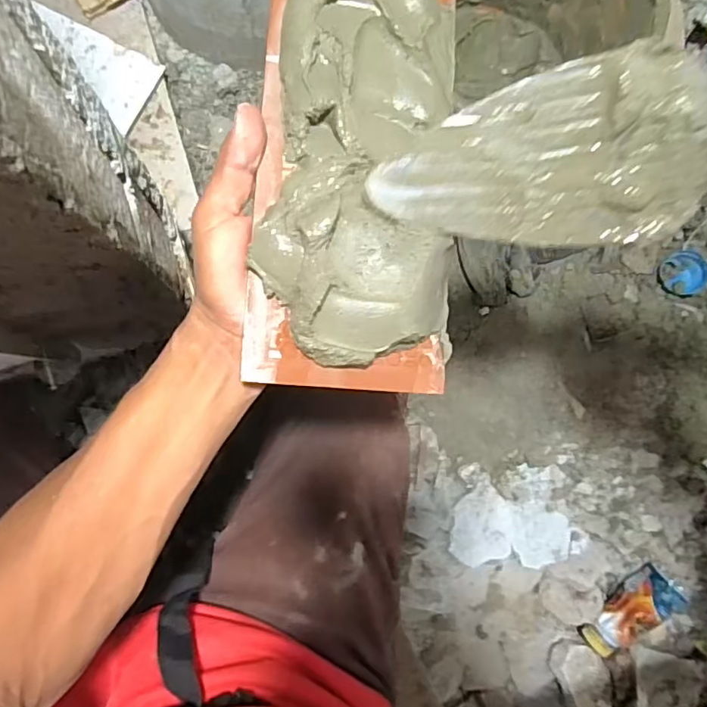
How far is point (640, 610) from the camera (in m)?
0.689
